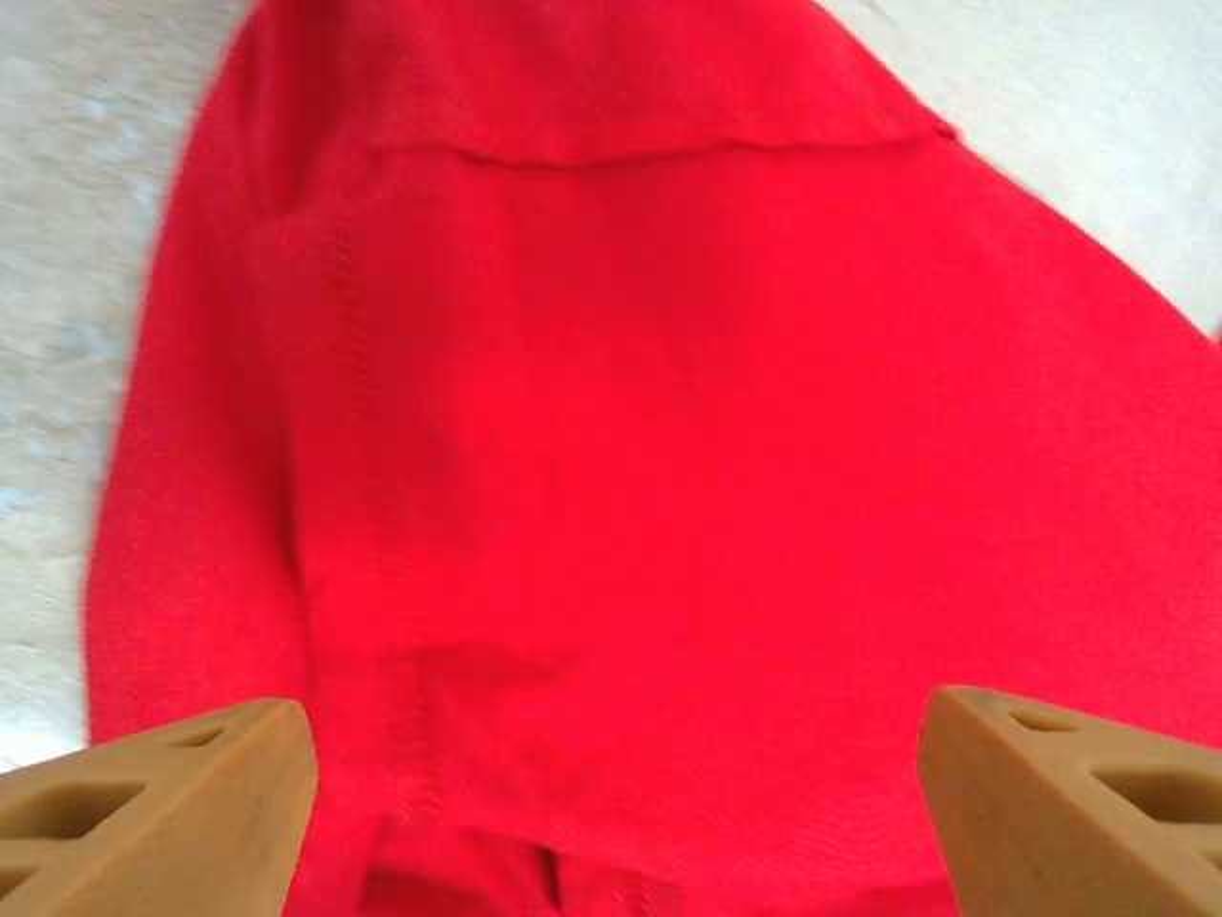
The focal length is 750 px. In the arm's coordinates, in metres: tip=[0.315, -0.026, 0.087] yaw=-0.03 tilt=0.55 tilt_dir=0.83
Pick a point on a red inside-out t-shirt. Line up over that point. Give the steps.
Red inside-out t-shirt: pixel (625, 411)
Spot straight below the gripper: (504, 615)
Error right in the image ≈ 0.026 m
Error up in the image ≈ 0.040 m
Image right, in the arm's axes = (cos(yaw), sin(yaw)) = (cos(-0.03), sin(-0.03)) = (1.000, -0.030)
Image up, in the arm's axes = (-sin(yaw), cos(yaw)) = (0.030, 1.000)
Move = error right × image right + error up × image up = 0.026 × (1.000, -0.030) + 0.040 × (0.030, 1.000) = (0.027, 0.039) m
Target = tip + move = (0.315, -0.026) + (0.027, 0.039) = (0.342, 0.013) m
Length of the move = √(0.027² + 0.039²) = 0.047 m
Lined up to begin with (within 0.02 m)? 0.047 ≥ 0.02, so no
